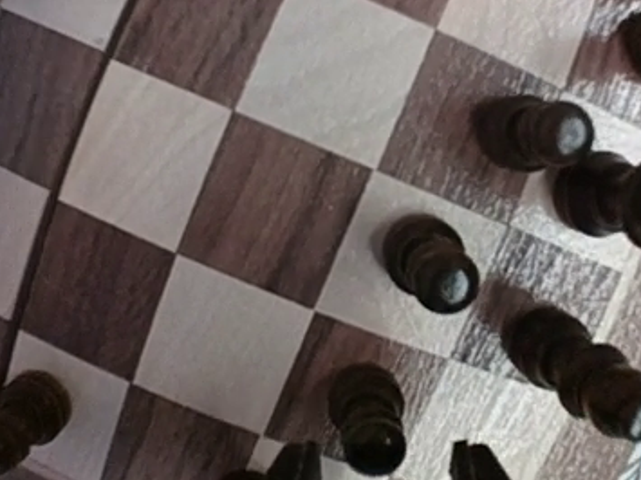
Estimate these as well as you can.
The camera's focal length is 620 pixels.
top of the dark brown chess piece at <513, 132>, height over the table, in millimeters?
52 mm

